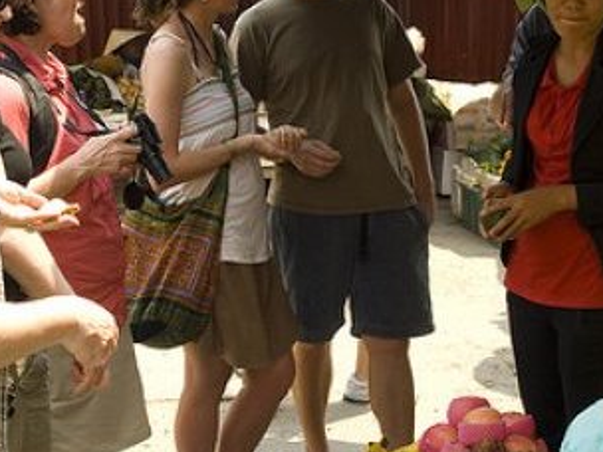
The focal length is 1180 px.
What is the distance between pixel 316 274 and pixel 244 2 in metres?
8.00

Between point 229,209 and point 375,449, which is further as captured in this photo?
point 229,209

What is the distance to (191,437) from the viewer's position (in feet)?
12.6

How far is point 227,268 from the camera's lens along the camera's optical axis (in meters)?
3.70

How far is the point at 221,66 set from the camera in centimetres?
366

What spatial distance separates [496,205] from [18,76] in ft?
4.25

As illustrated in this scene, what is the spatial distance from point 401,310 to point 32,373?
183 centimetres

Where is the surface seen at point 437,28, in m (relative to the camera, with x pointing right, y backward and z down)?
(1.39, -12.13, -2.02)

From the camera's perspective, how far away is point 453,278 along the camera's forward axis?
298 inches

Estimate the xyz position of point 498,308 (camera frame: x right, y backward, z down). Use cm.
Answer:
(115, -690, 48)

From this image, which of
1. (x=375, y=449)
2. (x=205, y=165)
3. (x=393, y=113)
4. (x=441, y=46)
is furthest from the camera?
(x=441, y=46)

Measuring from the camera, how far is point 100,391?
3.19 meters

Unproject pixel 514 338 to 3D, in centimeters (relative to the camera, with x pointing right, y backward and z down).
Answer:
(62, -344, 33)

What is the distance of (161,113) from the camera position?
3.51m

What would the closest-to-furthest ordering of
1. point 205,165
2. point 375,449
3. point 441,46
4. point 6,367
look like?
point 6,367 → point 375,449 → point 205,165 → point 441,46

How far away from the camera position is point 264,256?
372cm

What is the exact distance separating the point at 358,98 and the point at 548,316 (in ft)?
3.57

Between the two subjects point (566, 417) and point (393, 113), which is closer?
point (566, 417)

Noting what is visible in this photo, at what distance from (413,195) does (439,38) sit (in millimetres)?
8304

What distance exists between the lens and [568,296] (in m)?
3.19

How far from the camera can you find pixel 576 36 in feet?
10.3

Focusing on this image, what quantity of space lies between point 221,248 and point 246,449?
0.74 m

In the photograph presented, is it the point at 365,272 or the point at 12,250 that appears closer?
the point at 12,250
